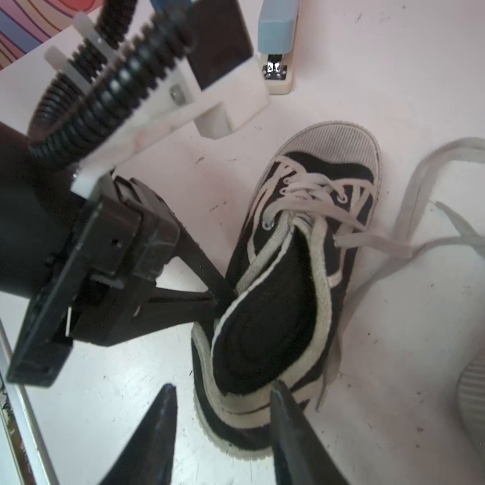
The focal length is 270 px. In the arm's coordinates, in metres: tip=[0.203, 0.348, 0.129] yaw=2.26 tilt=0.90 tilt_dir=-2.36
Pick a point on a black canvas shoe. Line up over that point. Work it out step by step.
Black canvas shoe: at (312, 188)
Going straight down, the gripper lands at: (239, 390)
Error right in the image ≈ 0.052 m
Error up in the image ≈ 0.120 m
Image right, in the arm's axes = (cos(yaw), sin(yaw)) = (cos(2.26), sin(2.26)) = (-0.636, 0.772)
Image up, in the arm's axes = (-sin(yaw), cos(yaw)) = (-0.772, -0.636)
Move = error right × image right + error up × image up = 0.052 × (-0.636, 0.772) + 0.120 × (-0.772, -0.636) = (-0.126, -0.036) m
Goal = tip + move = (0.203, 0.348) + (-0.126, -0.036) = (0.077, 0.312) m
Length of the move = √((-0.126)² + (-0.036)²) = 0.131 m
Lined up to begin with (within 0.02 m)? 0.131 ≥ 0.02, so no
